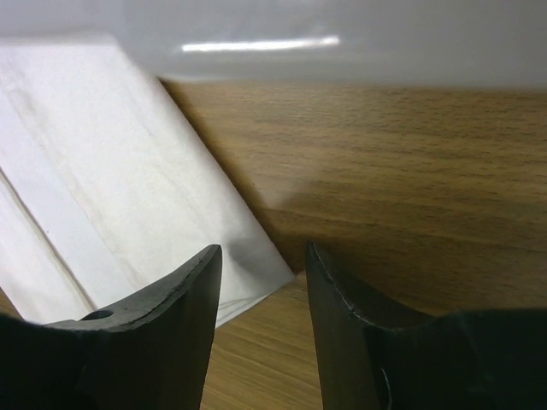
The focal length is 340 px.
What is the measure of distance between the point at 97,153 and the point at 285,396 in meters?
0.178

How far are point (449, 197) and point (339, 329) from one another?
0.068 metres

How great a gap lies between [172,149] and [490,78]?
136mm

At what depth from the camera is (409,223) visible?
0.416 feet

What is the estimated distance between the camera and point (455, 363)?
0.112ft

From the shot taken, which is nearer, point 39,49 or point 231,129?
point 231,129

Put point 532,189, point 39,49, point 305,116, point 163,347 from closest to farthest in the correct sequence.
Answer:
point 163,347, point 532,189, point 305,116, point 39,49

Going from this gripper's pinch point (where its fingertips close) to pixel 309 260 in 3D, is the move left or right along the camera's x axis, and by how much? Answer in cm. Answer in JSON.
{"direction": "right", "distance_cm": 2.0}

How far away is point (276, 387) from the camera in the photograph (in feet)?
0.622

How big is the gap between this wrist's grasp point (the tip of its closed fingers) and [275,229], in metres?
0.013

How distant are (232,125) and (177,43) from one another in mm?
45

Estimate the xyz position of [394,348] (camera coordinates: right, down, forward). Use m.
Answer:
(0.016, 0.019, 0.046)

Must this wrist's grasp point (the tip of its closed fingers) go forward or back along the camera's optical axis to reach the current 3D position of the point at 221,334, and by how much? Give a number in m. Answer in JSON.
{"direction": "forward", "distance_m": 0.049}

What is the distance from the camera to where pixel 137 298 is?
0.087 meters

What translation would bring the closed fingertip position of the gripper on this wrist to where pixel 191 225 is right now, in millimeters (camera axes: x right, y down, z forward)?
(-39, -9, 31)

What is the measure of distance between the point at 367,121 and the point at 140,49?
0.115m

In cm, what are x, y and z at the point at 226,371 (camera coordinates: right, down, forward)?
(-3.0, 10.1, 20.6)

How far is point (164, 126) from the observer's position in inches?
6.60

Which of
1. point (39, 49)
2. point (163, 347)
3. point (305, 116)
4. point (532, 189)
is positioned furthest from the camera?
point (39, 49)

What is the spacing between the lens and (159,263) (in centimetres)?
20.4

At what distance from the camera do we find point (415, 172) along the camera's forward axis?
0.120 m

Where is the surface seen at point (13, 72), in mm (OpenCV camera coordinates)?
(-166, -86, 211)

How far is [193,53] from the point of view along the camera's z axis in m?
0.148

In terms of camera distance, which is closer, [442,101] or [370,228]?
[442,101]

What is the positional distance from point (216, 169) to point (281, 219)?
1.56 inches

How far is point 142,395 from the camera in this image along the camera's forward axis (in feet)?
0.223

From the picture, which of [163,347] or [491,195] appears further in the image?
[491,195]
